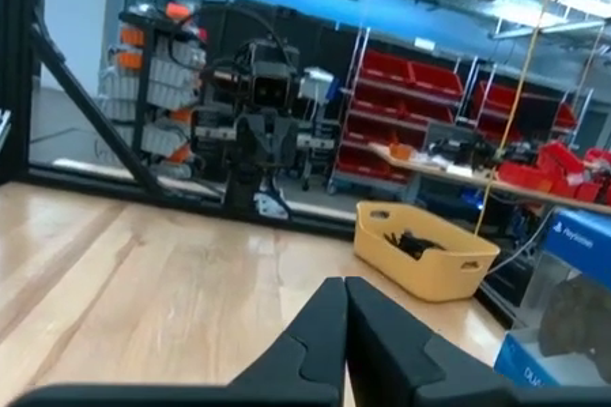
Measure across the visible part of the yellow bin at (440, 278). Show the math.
Physical size ≈ 20.1 cm
Edge pixels: (357, 221), (479, 283)
Size in pixels = √((479 − 357)² + (283 − 221)²) = 137 px
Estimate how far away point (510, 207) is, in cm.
398.1
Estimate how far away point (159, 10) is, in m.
2.427
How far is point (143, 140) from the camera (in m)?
2.662
